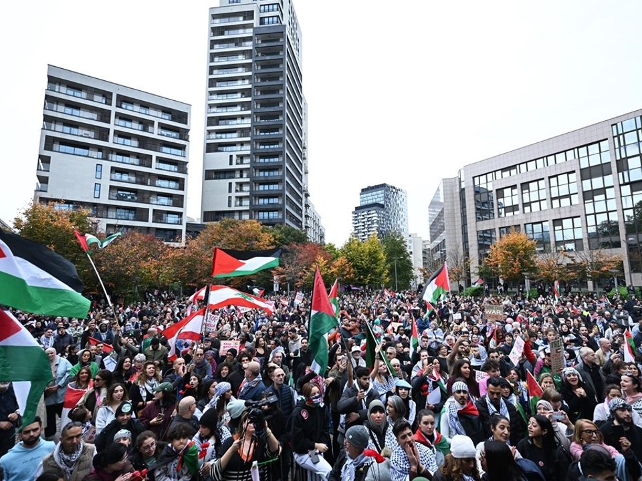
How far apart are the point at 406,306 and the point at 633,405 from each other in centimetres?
1774

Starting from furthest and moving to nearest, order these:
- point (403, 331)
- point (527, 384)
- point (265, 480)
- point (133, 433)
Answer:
point (403, 331), point (527, 384), point (133, 433), point (265, 480)

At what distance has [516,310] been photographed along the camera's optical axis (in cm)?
2071

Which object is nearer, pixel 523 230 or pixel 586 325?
pixel 586 325

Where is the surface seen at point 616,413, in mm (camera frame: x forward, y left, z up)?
(4094, -3489, -2036)

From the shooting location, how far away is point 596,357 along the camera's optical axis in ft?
22.6

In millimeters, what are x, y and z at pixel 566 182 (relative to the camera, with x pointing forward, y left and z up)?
(41566, -29054, 6923)

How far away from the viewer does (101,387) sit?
601cm

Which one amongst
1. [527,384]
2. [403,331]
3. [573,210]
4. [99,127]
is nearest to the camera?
[527,384]

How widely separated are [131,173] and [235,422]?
2318 inches

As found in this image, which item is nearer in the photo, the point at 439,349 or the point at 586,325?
the point at 439,349

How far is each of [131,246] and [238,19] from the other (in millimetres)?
58974

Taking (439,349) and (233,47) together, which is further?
(233,47)

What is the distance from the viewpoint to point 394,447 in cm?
385

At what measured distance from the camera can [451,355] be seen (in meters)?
7.18

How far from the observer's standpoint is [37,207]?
31.7 m

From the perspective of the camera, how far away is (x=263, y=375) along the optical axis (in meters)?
7.57

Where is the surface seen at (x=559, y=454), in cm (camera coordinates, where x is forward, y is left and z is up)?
(381, -258, -232)

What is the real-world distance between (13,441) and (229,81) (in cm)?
7457

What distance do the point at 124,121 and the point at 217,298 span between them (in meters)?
56.0

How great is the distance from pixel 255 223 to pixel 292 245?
5.78 metres

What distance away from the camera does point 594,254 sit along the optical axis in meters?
37.7

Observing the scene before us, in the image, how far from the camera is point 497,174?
48.4 metres
